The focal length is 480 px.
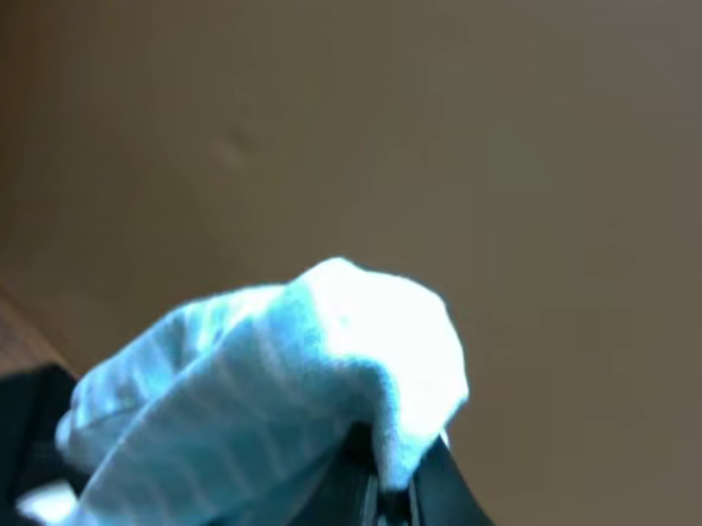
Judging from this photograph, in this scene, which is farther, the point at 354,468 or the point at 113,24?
the point at 113,24

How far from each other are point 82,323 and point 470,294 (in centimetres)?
30.8

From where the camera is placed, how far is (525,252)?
0.803ft

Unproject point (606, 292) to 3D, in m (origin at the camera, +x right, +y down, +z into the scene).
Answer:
(0.134, 0.016, 0.236)

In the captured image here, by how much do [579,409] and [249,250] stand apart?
22.0cm

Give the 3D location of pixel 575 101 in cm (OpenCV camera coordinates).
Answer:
(10.7, -7.7, 21.6)

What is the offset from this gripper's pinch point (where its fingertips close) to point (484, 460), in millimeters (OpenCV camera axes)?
(73, 87, 187)

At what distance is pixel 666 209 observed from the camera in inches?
8.43

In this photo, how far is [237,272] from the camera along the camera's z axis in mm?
317

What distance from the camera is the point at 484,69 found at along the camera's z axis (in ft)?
0.745

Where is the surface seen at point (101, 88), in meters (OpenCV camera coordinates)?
(-0.158, -0.112, 0.319)

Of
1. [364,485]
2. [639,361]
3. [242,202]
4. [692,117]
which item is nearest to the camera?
[364,485]

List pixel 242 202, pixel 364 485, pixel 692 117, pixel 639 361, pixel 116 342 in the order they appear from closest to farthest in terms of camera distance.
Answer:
pixel 364 485, pixel 692 117, pixel 639 361, pixel 242 202, pixel 116 342

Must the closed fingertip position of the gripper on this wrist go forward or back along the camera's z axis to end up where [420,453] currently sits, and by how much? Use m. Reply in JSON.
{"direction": "back", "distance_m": 0.023}

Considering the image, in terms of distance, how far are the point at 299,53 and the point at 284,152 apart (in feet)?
0.177

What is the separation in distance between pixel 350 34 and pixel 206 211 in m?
0.142

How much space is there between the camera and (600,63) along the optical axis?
0.684 feet

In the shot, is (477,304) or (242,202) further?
(242,202)

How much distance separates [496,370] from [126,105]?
281 mm

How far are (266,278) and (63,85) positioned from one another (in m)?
0.187

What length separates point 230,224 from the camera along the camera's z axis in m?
0.309

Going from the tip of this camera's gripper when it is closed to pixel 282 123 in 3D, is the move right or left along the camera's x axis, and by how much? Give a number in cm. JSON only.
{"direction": "left", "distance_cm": 4.7}

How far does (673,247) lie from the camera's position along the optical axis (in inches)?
8.63

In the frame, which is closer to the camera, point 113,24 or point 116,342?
point 113,24

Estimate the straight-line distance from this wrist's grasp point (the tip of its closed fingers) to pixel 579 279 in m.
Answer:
0.184

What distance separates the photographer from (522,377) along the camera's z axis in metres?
0.262

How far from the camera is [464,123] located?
23.8 cm
